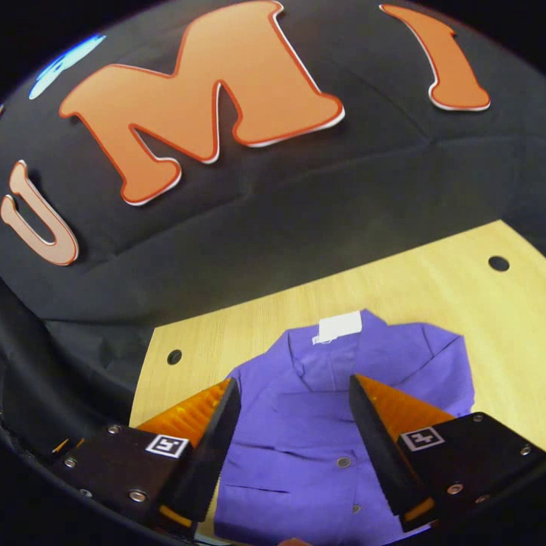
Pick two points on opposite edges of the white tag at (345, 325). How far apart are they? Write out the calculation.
Actual span ≈ 8.7 cm
Opposite edges: (318, 332), (361, 322)
Span in the image = √((361 - 318)² + (332 - 322)²) = 44 px
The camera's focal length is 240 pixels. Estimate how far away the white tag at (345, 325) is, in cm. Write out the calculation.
Depth = focal length · actual span / span in the image = 240 · 8.7 / 44 = 47.5 cm
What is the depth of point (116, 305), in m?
0.55
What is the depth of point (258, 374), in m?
0.44
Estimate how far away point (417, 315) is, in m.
0.42
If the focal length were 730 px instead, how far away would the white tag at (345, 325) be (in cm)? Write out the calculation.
Depth = focal length · actual span / span in the image = 730 · 8.7 / 44 = 144.3 cm
